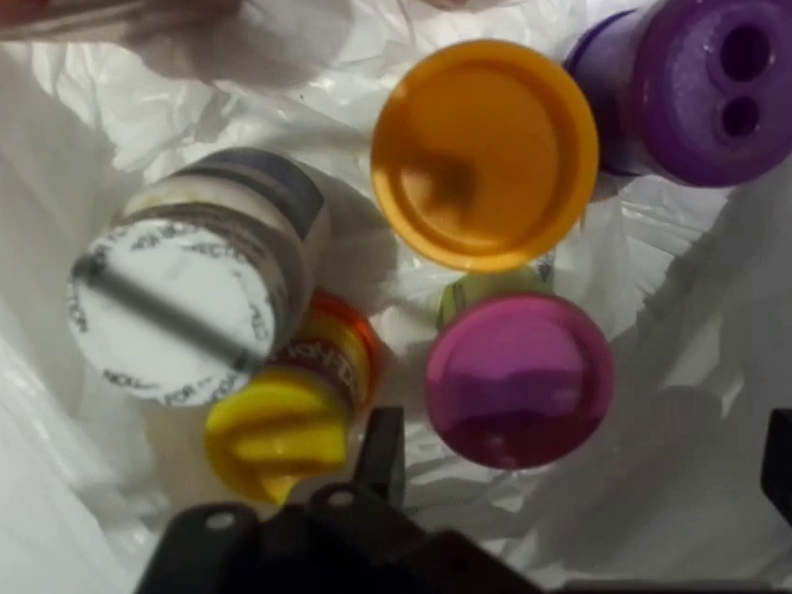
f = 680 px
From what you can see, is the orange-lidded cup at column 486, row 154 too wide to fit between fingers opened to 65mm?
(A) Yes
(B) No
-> (B)
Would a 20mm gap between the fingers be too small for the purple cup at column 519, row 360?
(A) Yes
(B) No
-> (A)
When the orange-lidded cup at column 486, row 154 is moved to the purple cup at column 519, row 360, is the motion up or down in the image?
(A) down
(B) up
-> (A)
